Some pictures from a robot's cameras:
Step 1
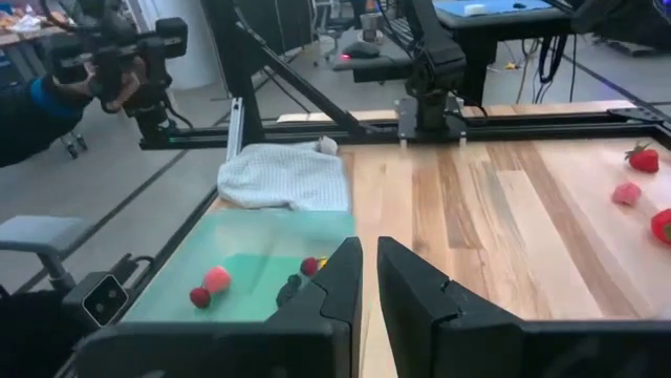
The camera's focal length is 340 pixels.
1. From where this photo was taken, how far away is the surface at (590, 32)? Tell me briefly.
32.4 centimetres.
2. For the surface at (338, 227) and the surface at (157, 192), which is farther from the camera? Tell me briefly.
The surface at (157, 192) is the farther one.
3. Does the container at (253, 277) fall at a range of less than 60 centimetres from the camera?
yes
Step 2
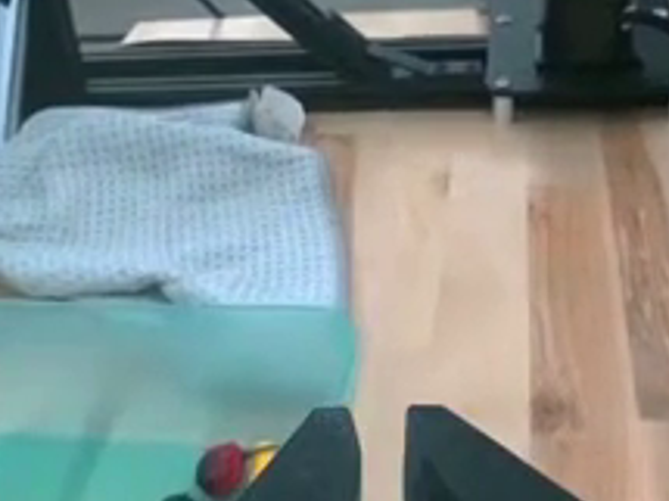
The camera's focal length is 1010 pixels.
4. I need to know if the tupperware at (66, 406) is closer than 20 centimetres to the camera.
no
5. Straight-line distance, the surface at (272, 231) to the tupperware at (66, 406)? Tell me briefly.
Straight line: 15.4 centimetres.
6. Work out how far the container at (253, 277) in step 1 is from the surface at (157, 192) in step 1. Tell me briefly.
I'd say 221.2 centimetres.
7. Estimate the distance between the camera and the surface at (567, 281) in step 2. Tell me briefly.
It's roughly 50.5 centimetres from the lens.
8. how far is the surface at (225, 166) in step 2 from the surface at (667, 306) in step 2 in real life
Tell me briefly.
Approximately 25.2 centimetres.
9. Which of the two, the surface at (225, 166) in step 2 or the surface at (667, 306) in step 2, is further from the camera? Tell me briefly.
Looks like the surface at (225, 166) in step 2.
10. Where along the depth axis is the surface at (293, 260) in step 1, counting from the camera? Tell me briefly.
That's 42.6 centimetres.
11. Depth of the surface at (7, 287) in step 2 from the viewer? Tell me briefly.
Around 53.1 centimetres.
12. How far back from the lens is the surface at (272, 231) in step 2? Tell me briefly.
I'd say 53.8 centimetres.
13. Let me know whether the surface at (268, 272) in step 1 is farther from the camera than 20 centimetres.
yes
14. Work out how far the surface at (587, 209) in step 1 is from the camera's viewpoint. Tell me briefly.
I'd say 44.9 centimetres.
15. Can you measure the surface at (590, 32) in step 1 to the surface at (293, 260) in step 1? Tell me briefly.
Roughly 39.5 centimetres.
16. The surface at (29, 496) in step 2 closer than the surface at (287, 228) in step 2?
yes
